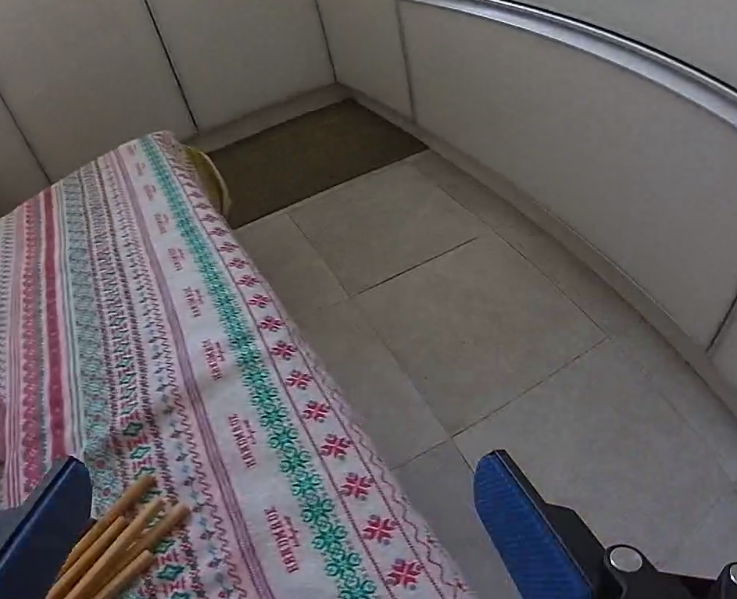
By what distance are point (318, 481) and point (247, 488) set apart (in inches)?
1.66

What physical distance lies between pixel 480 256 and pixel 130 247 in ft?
1.877

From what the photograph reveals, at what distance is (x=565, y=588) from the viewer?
0.226ft

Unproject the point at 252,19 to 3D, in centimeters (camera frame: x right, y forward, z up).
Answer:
(-25.3, 101.4, 69.1)

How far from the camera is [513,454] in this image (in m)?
0.568

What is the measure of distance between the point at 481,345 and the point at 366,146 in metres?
0.621

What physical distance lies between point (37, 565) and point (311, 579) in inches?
6.95

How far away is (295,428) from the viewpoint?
0.906 feet

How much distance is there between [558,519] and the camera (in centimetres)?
8.2

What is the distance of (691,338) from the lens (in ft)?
1.805

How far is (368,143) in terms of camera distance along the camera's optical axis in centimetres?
111.9

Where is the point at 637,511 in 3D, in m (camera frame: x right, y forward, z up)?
(0.346, 0.488, -0.250)

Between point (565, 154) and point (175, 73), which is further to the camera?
point (175, 73)

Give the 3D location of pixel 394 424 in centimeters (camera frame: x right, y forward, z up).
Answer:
(3.7, 62.1, -16.3)

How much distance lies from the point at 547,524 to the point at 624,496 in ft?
1.807

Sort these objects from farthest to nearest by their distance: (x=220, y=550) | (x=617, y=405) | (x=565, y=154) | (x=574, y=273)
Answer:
(x=574, y=273), (x=565, y=154), (x=617, y=405), (x=220, y=550)

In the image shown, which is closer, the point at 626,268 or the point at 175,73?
the point at 626,268

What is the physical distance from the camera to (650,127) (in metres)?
0.474

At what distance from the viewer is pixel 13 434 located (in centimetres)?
29.7

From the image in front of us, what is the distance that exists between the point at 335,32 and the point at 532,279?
0.778m

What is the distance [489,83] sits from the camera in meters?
0.707

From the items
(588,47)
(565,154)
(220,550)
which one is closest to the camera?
(220,550)
